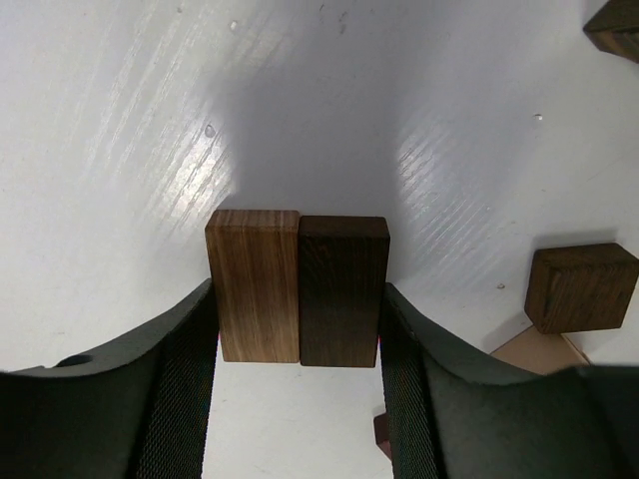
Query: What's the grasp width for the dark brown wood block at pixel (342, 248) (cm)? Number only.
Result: 2.8
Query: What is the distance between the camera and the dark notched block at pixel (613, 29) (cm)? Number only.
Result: 9.7
